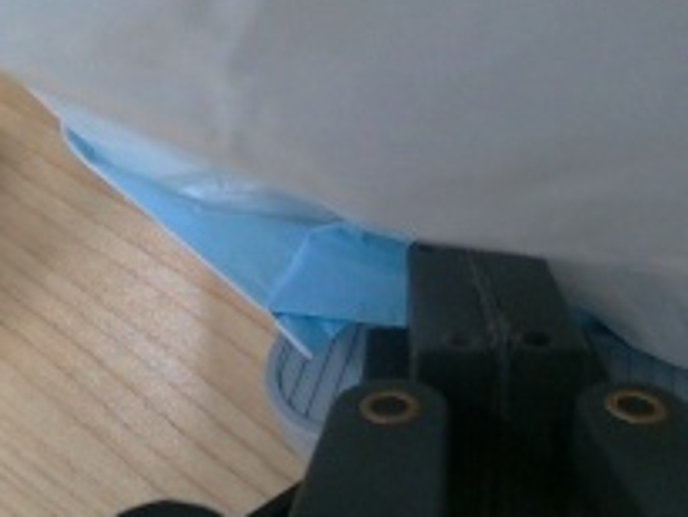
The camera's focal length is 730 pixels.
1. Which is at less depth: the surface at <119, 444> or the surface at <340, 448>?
The surface at <340, 448>.
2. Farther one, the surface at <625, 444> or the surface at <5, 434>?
The surface at <5, 434>.
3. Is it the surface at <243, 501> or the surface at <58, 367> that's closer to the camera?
The surface at <243, 501>.
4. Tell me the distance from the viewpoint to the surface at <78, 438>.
Roughly 14.5 centimetres.
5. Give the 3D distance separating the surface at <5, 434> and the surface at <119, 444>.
Roughly 2.3 centimetres.
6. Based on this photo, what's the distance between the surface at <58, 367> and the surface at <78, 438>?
Roughly 1.7 centimetres.
